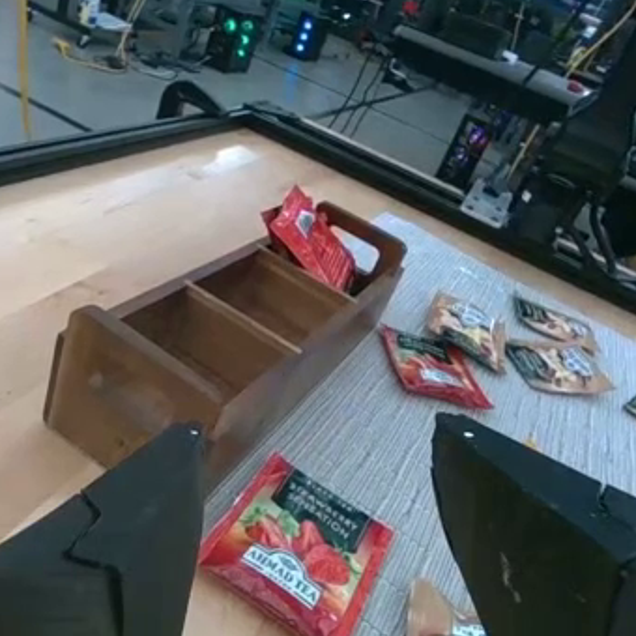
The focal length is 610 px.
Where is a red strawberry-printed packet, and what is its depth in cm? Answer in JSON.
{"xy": [296, 543], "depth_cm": 25.0}
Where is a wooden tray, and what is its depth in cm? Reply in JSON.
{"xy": [214, 339], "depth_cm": 30.1}
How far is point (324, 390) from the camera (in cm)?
35.5
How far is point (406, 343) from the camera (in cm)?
42.3
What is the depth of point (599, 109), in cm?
60.0
